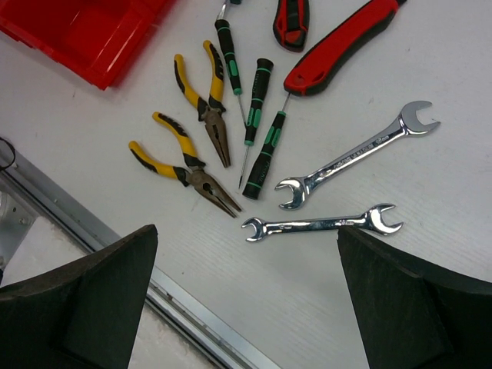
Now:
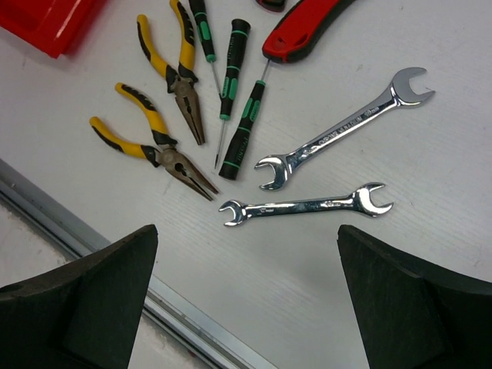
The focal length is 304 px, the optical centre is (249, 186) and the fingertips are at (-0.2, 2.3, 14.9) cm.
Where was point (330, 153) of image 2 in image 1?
[344, 176]
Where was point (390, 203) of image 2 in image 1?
[400, 223]
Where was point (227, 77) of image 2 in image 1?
[252, 108]
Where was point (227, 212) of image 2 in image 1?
[249, 228]
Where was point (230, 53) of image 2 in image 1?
[255, 87]
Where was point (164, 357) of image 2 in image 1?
[186, 363]
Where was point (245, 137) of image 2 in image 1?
[267, 161]
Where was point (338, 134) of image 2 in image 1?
[351, 159]
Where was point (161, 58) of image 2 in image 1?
[193, 90]
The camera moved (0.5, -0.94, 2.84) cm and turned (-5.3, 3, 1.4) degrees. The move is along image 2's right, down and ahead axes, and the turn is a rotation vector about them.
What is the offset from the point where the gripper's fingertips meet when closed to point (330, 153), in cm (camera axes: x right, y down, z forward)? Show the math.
Same point in image 1: (344, 176)
Lens distortion: small
Corrected for the turn = (344, 176) rotated by (5.3, -3, -1.4) degrees = (327, 146)
Shift in y = 146 − 153 = -7 px, too small to triangulate
Depth ≈ 26.7 cm
Right of the camera = (x − centre x) × depth ÷ focal length = (330 − 249) × 26.7 ÷ 304 = 7.1 cm
Down from the camera = (y − centre y) × depth ÷ focal length = (153 − 186) × 26.7 ÷ 304 = -2.9 cm
From the fingertips = (right, down, depth) − fingertips = (7.1, -2.9, 26.7) − (-0.2, 2.3, 14.9) = (7.3, -5.2, 11.8) cm
Is that point where the fingertips would close? no
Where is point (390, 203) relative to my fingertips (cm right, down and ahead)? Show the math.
Same point in image 1: (400, 223)
Lens distortion: small
Corrected for the turn = (400, 223) rotated by (5.3, -3, -1.4) degrees = (380, 191)
Shift in y = 191 − 203 = -12 px
Pixels from centre = 191 − 186 = 5 px
Depth = (focal length × move down − pixels from centre × move ahead) ÷ shift = (304 × (-0.94) − 5 × 2.84) ÷ (-12) = (-285.76 − 14.2) ÷ (-12) = -299.96 ÷ (-12) = 25.0 cm
Right of the camera = (x − centre x) × depth ÷ focal length = (390 − 249) × 25.0 ÷ 304 = 11.6 cm
Down from the camera = (y − centre y) × depth ÷ focal length = (203 − 186) × 25.0 ÷ 304 = 1.4 cm
From the fingertips = (right, down, depth) − fingertips = (11.6, 1.4, 25.0) − (-0.2, 2.3, 14.9) = (11.8, -0.9, 10.1) cm
Is that point where the fingertips would close? no
